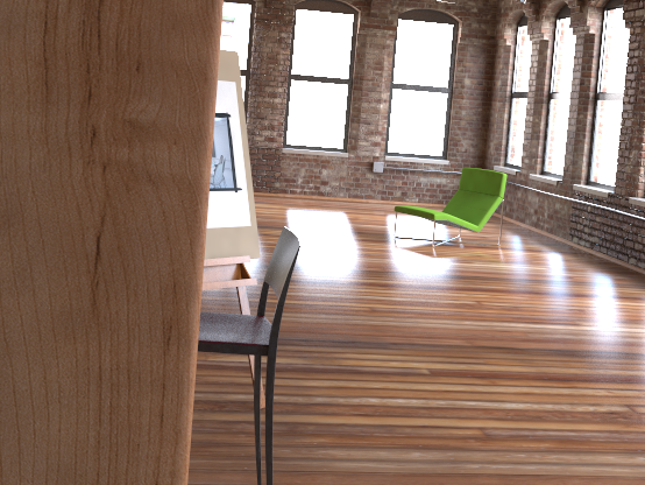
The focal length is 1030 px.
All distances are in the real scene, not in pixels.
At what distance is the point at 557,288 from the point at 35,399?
7.93m

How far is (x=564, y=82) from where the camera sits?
41.1 feet

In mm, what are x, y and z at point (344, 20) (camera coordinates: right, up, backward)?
(307, 3180, -14608)

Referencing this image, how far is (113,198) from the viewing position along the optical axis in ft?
2.90

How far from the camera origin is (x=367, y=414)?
4.66 metres

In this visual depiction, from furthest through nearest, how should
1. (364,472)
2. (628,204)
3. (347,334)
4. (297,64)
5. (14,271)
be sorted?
1. (297,64)
2. (628,204)
3. (347,334)
4. (364,472)
5. (14,271)

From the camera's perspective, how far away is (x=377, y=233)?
11.2 metres

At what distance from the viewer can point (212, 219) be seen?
4486mm

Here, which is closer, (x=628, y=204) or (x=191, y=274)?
(x=191, y=274)

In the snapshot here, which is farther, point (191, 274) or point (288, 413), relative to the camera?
point (288, 413)

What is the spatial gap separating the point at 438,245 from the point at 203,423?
257 inches

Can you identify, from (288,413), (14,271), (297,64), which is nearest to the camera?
(14,271)

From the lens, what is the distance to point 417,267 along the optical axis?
9.06 metres

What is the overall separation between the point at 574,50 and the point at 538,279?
3.95 metres

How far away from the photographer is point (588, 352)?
20.4 feet

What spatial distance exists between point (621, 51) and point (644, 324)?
4648 millimetres

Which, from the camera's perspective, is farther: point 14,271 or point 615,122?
point 615,122

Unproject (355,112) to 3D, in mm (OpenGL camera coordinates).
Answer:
(476, 1860, -14680)

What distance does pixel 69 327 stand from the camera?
893mm

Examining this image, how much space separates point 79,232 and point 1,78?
14 cm

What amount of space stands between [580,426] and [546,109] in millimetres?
8762

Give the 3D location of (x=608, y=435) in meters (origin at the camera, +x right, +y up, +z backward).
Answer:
(1.27, -0.85, -4.61)

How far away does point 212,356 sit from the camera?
18.0 ft
